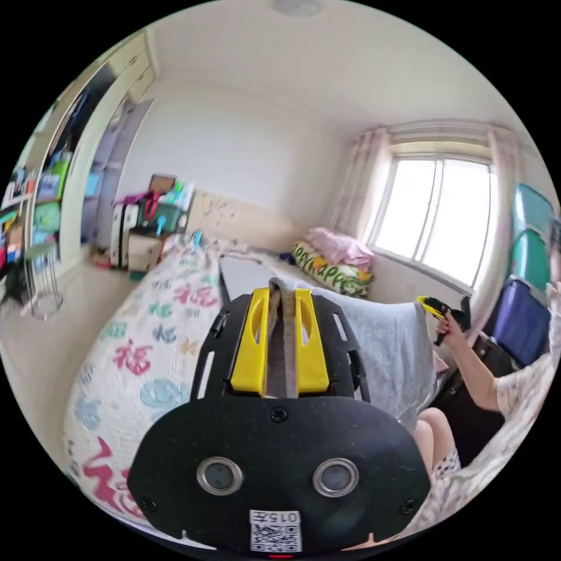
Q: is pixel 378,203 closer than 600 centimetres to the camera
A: Yep.
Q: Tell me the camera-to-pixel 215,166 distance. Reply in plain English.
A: It's 198 centimetres away.
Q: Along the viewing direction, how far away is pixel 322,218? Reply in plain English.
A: 300 centimetres or so.
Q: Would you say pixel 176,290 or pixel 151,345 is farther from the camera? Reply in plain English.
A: Pixel 176,290 is further.
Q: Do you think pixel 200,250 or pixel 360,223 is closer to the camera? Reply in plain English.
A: Pixel 200,250, it seems.
